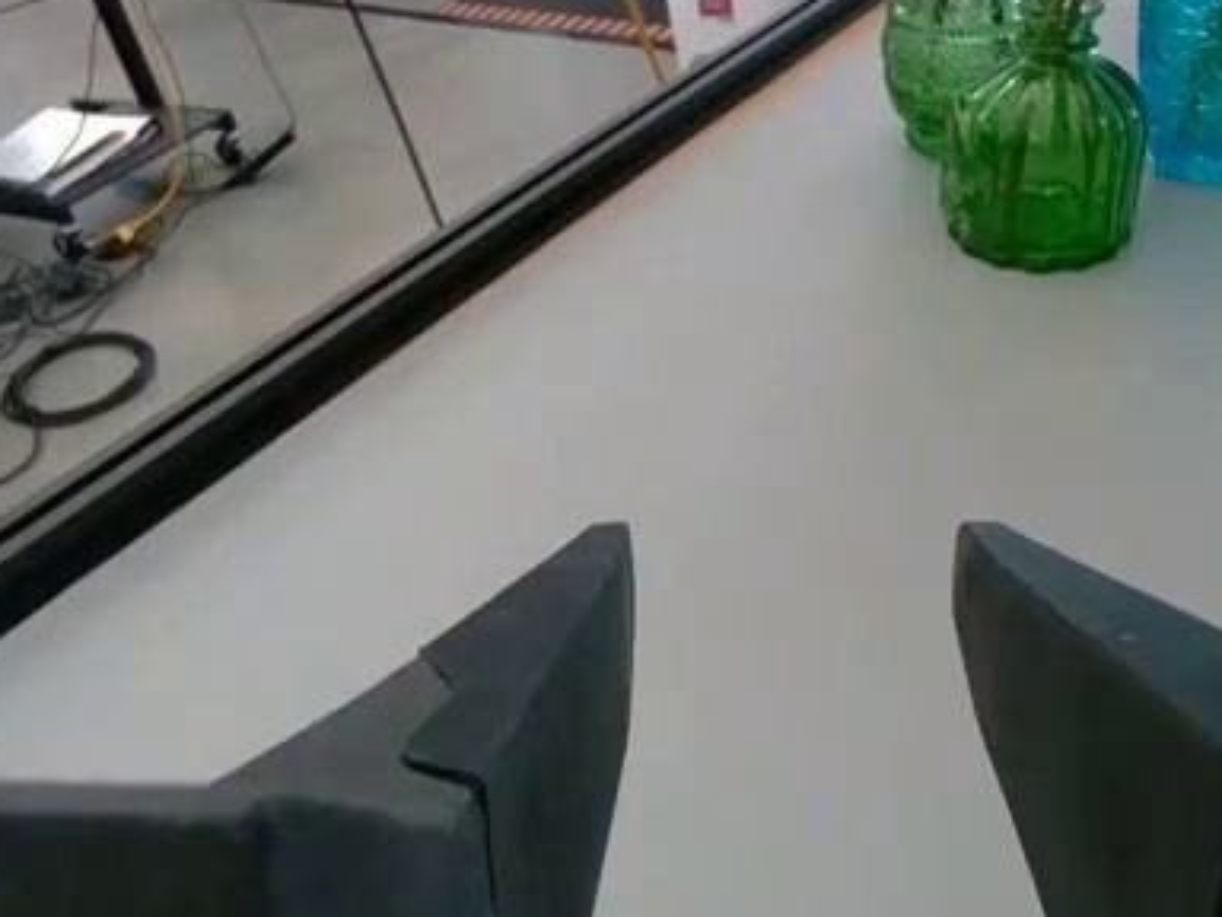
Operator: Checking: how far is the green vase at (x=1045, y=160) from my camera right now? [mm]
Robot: 338 millimeters
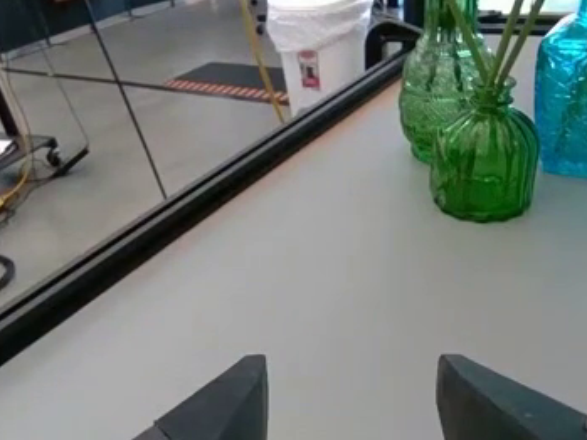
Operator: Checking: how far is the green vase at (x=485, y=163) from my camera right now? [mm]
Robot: 338 millimeters
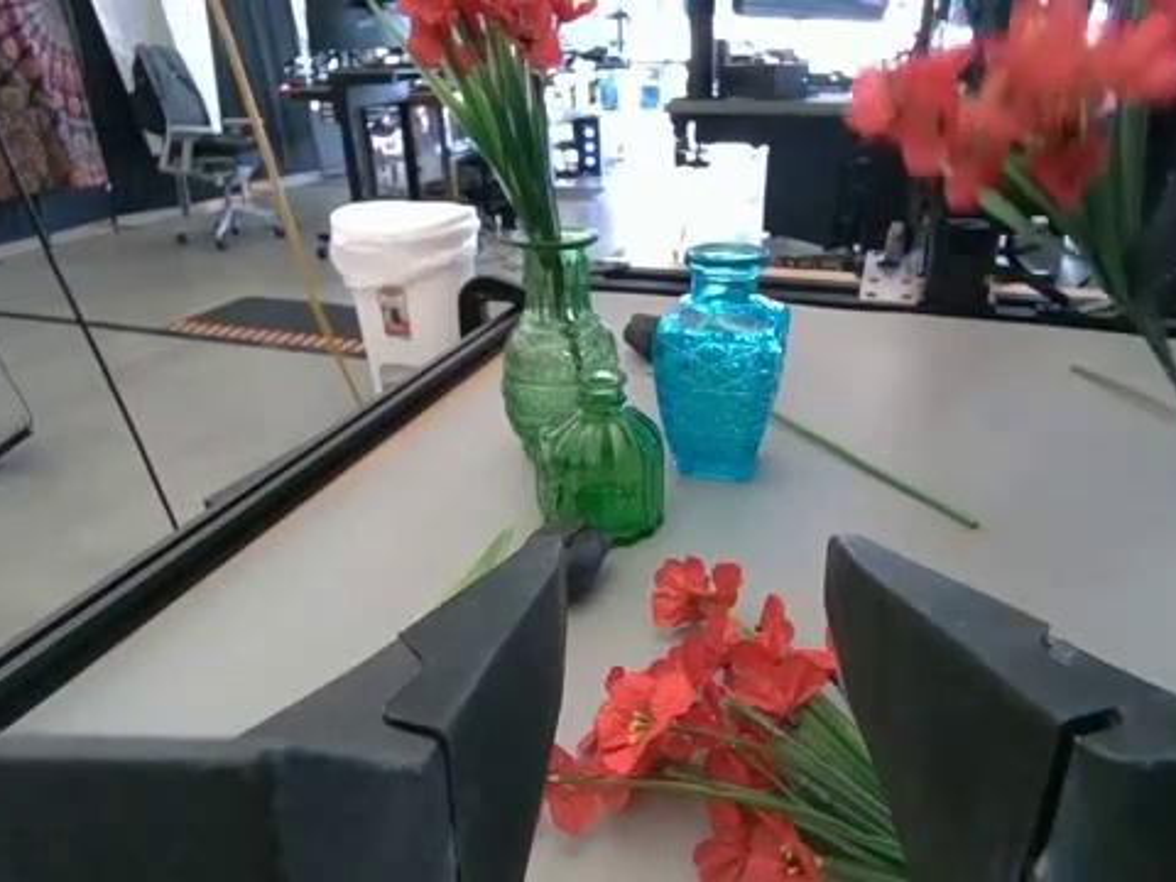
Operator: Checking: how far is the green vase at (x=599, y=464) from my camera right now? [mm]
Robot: 395 millimeters
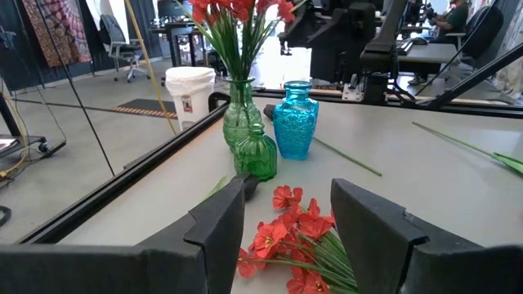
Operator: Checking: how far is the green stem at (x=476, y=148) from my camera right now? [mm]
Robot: 487 millimeters
